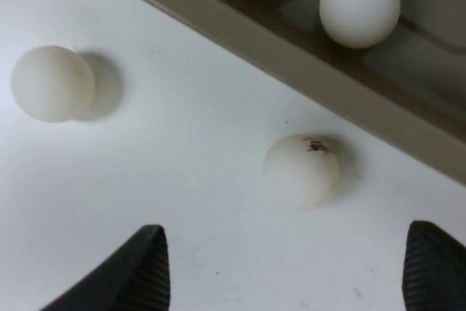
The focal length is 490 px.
> What would you say the width of the marked table tennis ball located at (x=299, y=163) is?
about 3.8 centimeters
> how far away is the marked table tennis ball located at (x=299, y=163) from the camera in this shot
about 24.0 centimeters
